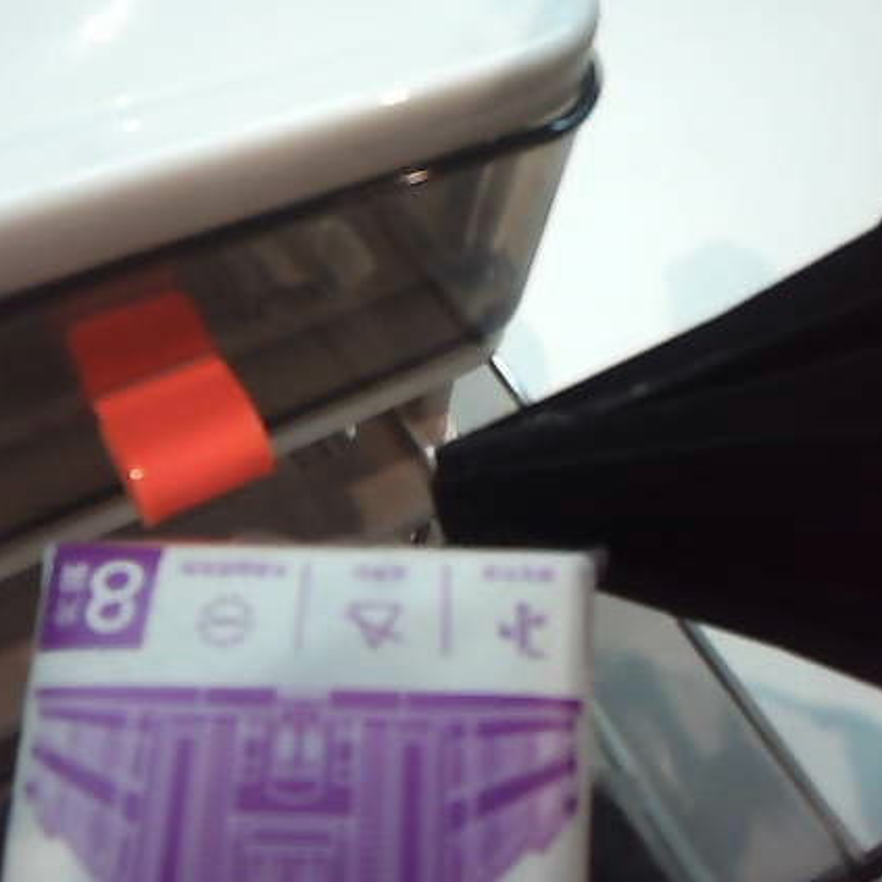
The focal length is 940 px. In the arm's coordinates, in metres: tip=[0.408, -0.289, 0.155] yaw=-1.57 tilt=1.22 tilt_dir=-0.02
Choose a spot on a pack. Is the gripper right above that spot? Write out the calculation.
Pack: at (301, 718)
Spot straight below the gripper: (319, 763)
Offset right in the picture ≈ -0.001 m
Offset up in the picture ≈ -0.004 m
Picture right, in the arm's axes = (cos(yaw), sin(yaw)) = (cos(-1.57), sin(-1.57)) = (0.001, -1.000)
Picture up, in the arm's axes = (-sin(yaw), cos(yaw)) = (1.000, 0.001)
Move = offset right × picture right + offset up × picture up = -0.001 × (0.001, -1.000) + (-0.004) × (1.000, 0.001) = (-0.004, 0.001) m
Target = tip + move = (0.408, -0.289) + (-0.004, 0.001) = (0.404, -0.288) m
Length of the move = √((-0.004)² + 0.001²) = 0.004 m
Lined up (within 0.02 m)? 0.004 < 0.02, so yes
